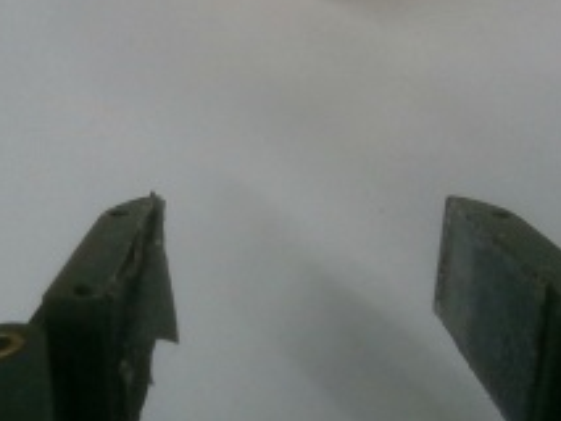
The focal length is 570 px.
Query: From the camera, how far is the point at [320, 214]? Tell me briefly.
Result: From the lens, the point at [320, 214] is about 15.6cm away.
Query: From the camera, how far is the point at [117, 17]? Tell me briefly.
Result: From the lens, the point at [117, 17] is about 19.0cm away.
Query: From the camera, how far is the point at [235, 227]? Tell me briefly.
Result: From the lens, the point at [235, 227] is about 15.6cm away.
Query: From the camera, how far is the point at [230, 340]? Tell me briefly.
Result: From the lens, the point at [230, 340] is about 14.4cm away.
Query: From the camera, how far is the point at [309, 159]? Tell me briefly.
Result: From the lens, the point at [309, 159] is about 16.3cm away.
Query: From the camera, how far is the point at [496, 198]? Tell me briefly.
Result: From the lens, the point at [496, 198] is about 15.4cm away.
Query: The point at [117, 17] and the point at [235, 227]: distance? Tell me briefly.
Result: From the point at [117, 17] to the point at [235, 227] it is 8.9cm.
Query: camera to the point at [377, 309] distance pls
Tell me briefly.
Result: Along the camera's viewing axis, the point at [377, 309] is 14.5cm out.
